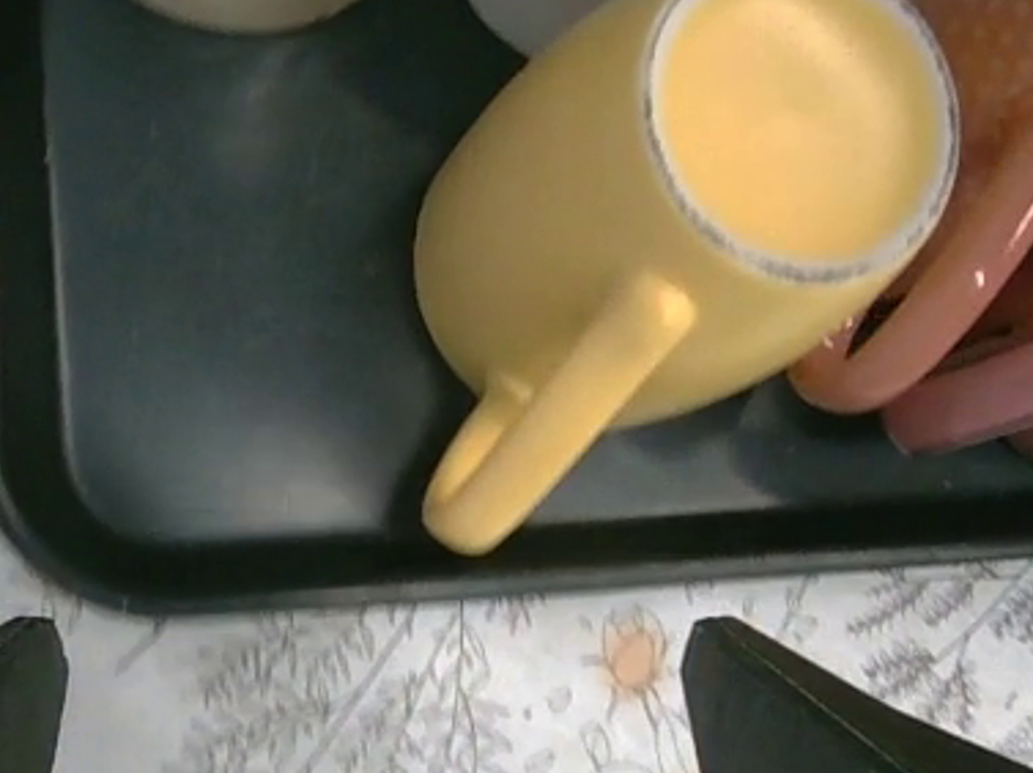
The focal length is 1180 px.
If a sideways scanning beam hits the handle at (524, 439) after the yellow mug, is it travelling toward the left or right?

left

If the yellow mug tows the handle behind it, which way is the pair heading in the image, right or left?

right

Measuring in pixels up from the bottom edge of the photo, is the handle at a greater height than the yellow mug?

no

